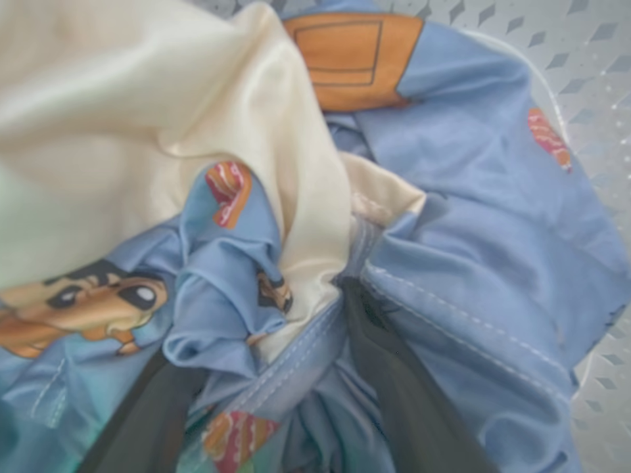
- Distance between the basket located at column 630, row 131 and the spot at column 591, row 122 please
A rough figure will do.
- 0.01 m
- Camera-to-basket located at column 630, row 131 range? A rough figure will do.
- 0.09 m
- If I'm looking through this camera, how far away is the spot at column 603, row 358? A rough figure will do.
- 0.12 m
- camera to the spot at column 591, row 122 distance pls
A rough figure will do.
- 0.10 m
